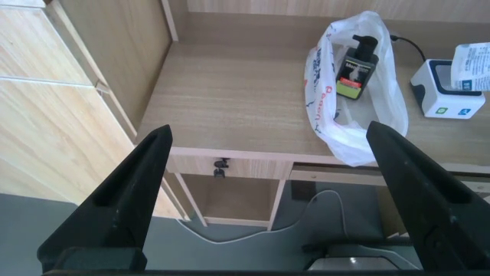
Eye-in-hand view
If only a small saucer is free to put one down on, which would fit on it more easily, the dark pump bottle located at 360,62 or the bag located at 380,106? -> the dark pump bottle
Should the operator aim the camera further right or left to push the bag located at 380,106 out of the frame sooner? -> left
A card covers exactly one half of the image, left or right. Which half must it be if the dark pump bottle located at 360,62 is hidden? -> right
